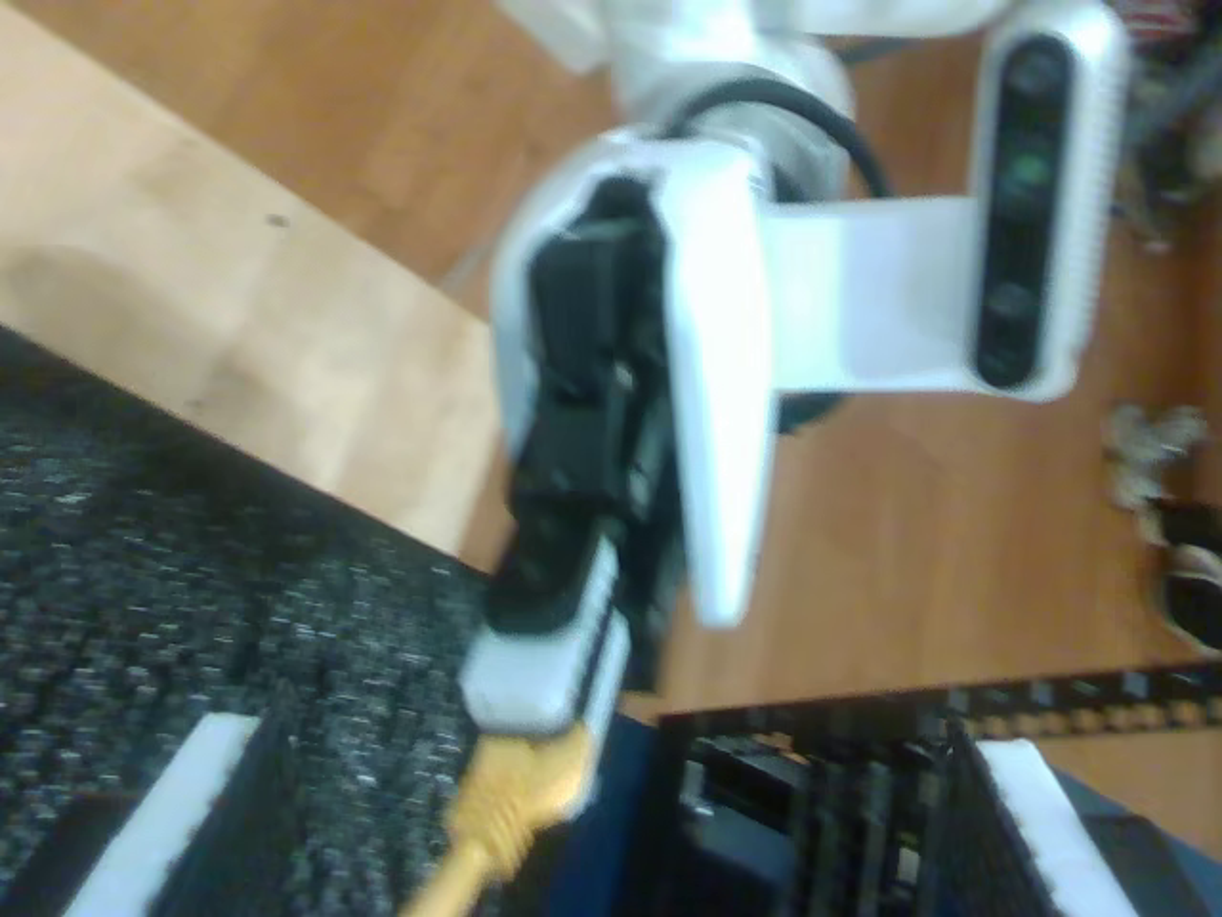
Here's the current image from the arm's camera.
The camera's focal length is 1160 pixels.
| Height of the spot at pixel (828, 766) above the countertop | 11 centimeters |
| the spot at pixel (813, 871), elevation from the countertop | 11 centimeters |
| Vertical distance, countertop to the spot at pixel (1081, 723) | 24 centimeters |
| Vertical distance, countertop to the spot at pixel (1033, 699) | 21 centimeters |
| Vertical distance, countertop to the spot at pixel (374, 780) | 0 centimeters |
